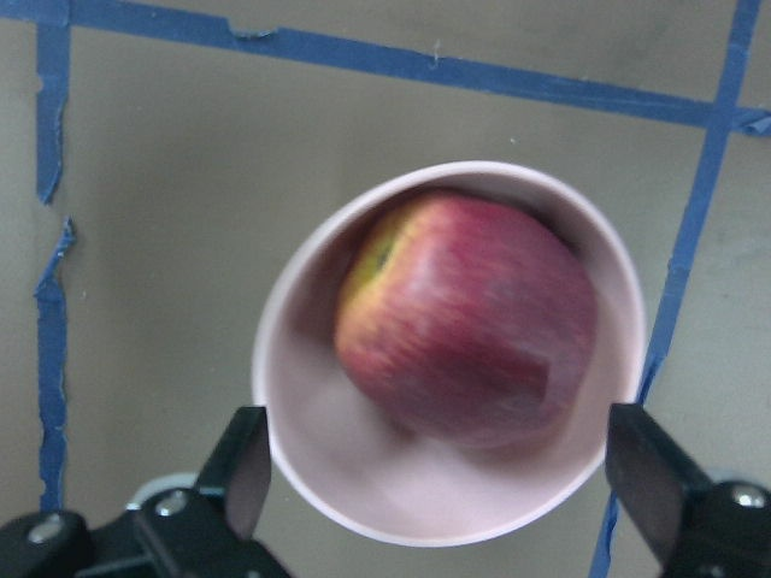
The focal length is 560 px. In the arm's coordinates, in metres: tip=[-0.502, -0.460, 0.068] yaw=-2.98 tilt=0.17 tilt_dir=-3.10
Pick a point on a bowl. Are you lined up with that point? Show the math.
Bowl: at (394, 487)
Spot straight below the gripper: (430, 412)
Offset right in the picture: about -0.008 m
Offset up in the picture: about -0.038 m
Picture right, in the arm's axes = (cos(yaw), sin(yaw)) = (cos(-2.98), sin(-2.98)) = (-0.987, -0.161)
Picture up, in the arm's axes = (-sin(yaw), cos(yaw)) = (0.161, -0.987)
Move = offset right * picture right + offset up * picture up = -0.008 * (-0.987, -0.161) + (-0.038) * (0.161, -0.987) = (0.002, 0.039) m
New position = tip + move = (-0.502, -0.460) + (0.002, 0.039) = (-0.500, -0.421) m
Distance to move = sqrt(0.002^2 + 0.039^2) = 0.039 m
Lined up (within 0.02 m)? 0.039 >= 0.02, so no
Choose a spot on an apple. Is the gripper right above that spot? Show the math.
Apple: at (466, 313)
Spot straight below the gripper: (430, 412)
Offset right in the picture: about 0.010 m
Offset up in the picture: about 0.031 m
Picture right, in the arm's axes = (cos(yaw), sin(yaw)) = (cos(-2.98), sin(-2.98)) = (-0.987, -0.161)
Picture up, in the arm's axes = (-sin(yaw), cos(yaw)) = (0.161, -0.987)
Move = offset right * picture right + offset up * picture up = 0.010 * (-0.987, -0.161) + 0.031 * (0.161, -0.987) = (-0.005, -0.032) m
New position = tip + move = (-0.502, -0.460) + (-0.005, -0.032) = (-0.507, -0.492) m
Distance to move = sqrt((-0.005)^2 + (-0.032)^2) = 0.032 m
Lined up (within 0.02 m)? 0.032 >= 0.02, so no
